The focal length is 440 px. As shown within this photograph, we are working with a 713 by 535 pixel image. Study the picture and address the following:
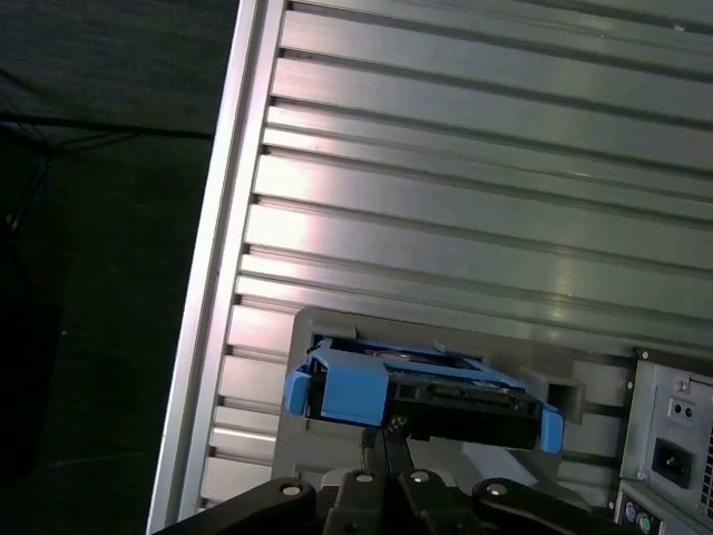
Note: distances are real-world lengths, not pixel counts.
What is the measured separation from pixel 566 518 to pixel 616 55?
1.230 ft

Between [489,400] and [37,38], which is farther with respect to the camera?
[37,38]

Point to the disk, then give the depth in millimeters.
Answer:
(446,399), 188 millimeters

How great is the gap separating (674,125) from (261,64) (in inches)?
13.08

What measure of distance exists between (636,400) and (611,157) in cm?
19.0

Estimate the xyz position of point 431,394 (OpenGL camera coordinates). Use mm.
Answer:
(32, -52, -188)

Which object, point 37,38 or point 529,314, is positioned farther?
point 37,38

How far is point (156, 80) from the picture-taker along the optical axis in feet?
3.729

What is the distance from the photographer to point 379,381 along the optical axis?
0.183 meters

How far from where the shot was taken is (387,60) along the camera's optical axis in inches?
13.59

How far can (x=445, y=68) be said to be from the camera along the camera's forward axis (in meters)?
0.345

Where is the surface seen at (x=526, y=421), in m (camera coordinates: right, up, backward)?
(0.073, -0.064, -0.187)

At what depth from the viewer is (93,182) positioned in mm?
1140

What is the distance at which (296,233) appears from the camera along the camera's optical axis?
342 mm

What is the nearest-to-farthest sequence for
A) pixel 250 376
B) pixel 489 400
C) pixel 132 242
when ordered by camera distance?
1. pixel 489 400
2. pixel 250 376
3. pixel 132 242

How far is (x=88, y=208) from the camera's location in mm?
1138

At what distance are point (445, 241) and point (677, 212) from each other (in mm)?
188

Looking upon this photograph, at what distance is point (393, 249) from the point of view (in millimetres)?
342
